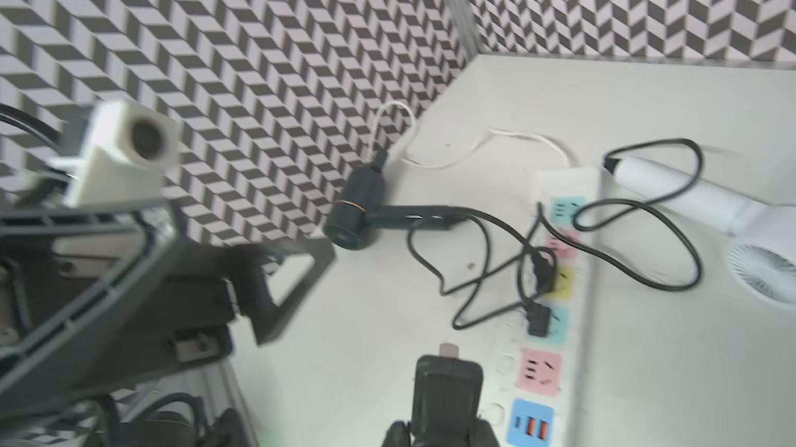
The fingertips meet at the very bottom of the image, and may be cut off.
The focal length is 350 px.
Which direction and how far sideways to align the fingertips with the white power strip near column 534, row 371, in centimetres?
right 10.0 centimetres
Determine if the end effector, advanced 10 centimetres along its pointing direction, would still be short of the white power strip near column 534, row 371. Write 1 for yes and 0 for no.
1
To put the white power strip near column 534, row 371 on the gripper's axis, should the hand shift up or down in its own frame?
down
